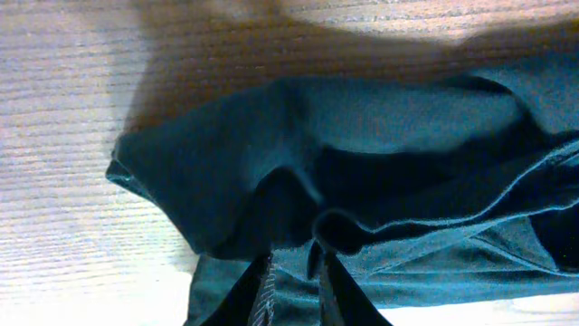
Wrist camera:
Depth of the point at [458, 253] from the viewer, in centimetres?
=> 14.5 cm
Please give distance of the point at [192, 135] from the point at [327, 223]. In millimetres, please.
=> 62 mm
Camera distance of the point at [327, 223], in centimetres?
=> 11.9 cm
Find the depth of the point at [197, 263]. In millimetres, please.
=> 155 mm
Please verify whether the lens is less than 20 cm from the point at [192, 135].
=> Yes
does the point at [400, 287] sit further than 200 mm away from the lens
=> No
